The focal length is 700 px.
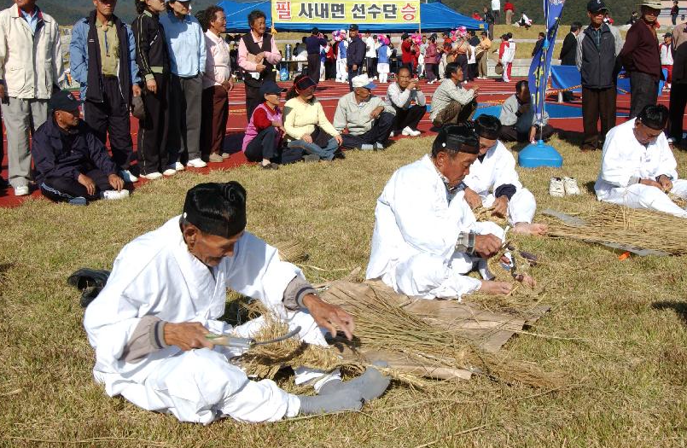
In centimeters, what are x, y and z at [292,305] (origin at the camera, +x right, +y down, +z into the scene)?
(-25, 39, 338)

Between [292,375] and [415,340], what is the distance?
2.21 ft

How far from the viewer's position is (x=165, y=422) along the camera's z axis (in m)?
3.16

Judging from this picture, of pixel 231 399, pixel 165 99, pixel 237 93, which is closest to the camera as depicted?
pixel 231 399

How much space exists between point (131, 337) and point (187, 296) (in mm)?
361

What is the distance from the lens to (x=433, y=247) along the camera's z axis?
170 inches

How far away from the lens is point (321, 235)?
6077mm

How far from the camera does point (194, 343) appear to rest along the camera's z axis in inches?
112

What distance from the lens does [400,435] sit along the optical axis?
3.11m

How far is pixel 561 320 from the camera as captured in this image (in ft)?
13.9

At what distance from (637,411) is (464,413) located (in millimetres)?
791

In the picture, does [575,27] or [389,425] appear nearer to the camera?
[389,425]

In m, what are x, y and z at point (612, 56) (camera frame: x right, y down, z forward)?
(3.69, -2.30, 9.52)

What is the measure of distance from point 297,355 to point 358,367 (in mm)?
320

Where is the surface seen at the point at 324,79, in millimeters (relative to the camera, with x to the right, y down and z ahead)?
(-703, -5404, 26038)

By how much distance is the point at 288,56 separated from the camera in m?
25.5

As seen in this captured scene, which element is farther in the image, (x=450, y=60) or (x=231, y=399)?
(x=450, y=60)

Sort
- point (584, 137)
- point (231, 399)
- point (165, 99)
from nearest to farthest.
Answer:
point (231, 399) → point (165, 99) → point (584, 137)

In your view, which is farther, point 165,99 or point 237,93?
point 237,93

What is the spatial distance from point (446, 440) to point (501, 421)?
0.30 m

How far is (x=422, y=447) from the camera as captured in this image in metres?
3.01

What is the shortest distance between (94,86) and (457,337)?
17.7ft

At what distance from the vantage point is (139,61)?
7.72 meters
